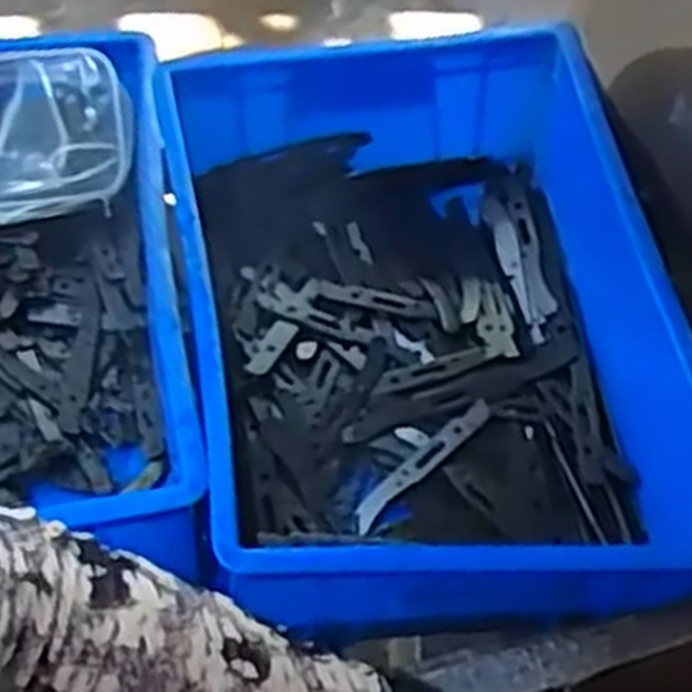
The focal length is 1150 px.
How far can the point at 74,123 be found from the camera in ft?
2.679

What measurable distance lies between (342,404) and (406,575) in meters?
0.204

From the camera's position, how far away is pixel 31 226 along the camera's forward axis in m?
0.826

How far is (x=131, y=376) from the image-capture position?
80.8 cm

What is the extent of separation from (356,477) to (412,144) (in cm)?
28.2

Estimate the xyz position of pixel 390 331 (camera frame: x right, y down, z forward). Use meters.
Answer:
(0.031, -0.011, 0.827)

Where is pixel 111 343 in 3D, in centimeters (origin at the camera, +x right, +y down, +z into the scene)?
(-16.8, -0.2, 81.5)

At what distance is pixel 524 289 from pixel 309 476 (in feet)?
0.721

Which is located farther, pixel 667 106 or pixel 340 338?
pixel 340 338

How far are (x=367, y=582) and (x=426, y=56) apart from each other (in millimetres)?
403

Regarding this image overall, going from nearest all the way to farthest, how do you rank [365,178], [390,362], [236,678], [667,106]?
[236,678] → [667,106] → [390,362] → [365,178]

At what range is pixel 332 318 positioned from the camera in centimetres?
82.5

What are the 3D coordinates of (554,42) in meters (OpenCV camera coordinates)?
(0.146, -0.215, 0.832)

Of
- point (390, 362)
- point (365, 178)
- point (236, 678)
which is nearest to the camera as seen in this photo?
point (236, 678)

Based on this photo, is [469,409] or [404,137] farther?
[404,137]

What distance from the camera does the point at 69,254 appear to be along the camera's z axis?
32.63 inches

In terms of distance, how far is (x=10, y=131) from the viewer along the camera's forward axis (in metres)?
0.816

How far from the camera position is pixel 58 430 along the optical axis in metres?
0.769

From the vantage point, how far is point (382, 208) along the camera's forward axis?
89.0 cm

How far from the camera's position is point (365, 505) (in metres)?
0.750

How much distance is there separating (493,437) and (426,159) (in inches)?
9.97

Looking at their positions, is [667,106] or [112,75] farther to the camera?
[112,75]

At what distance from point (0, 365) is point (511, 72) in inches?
16.65
